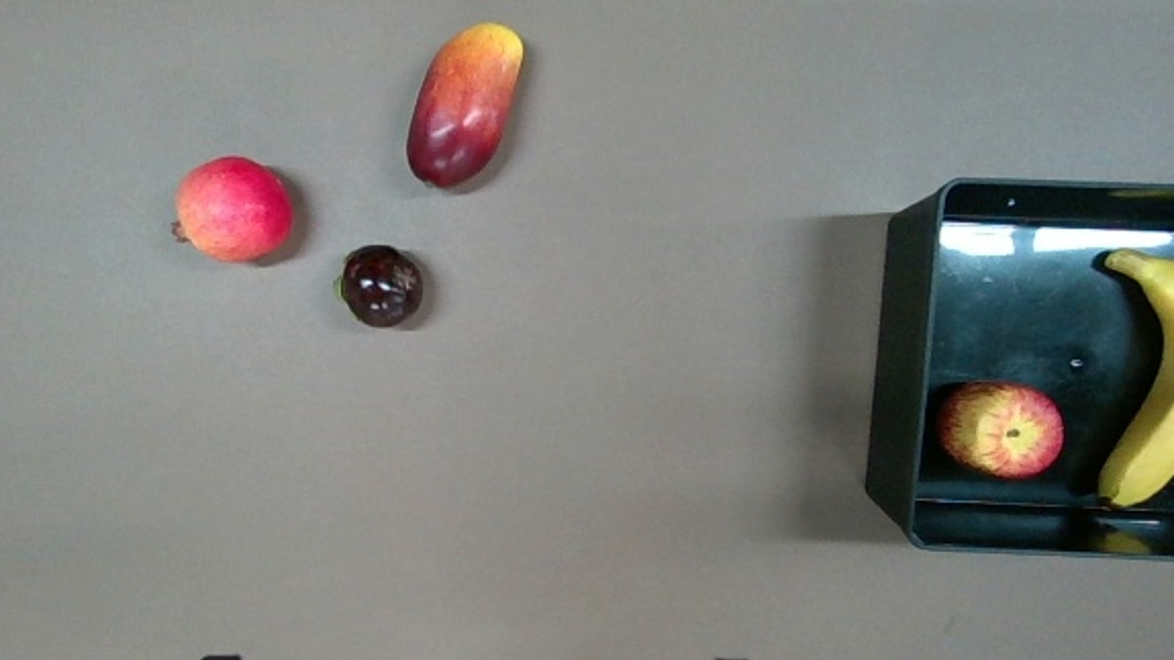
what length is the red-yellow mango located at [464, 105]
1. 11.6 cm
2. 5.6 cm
1
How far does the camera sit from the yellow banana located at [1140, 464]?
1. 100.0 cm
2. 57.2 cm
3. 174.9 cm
2
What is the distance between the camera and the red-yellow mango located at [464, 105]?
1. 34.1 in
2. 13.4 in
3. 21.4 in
3
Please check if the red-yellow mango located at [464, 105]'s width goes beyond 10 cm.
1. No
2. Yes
1
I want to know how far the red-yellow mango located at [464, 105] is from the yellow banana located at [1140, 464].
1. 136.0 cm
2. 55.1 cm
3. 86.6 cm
2
